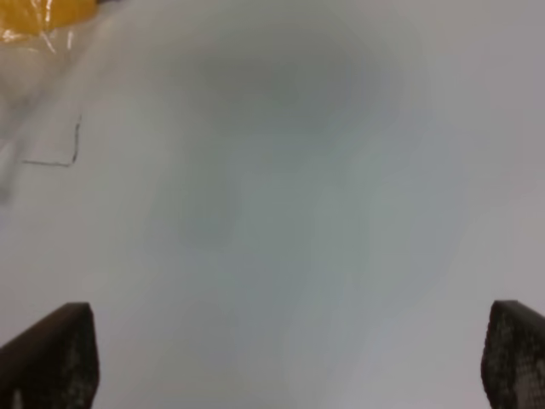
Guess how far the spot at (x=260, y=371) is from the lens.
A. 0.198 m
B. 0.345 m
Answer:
B. 0.345 m
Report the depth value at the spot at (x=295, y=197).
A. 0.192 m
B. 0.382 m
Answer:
B. 0.382 m
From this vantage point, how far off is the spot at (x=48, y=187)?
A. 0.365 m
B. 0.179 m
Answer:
A. 0.365 m
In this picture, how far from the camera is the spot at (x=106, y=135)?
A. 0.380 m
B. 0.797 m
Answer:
A. 0.380 m
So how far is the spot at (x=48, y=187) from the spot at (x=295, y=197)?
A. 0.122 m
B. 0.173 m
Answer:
B. 0.173 m
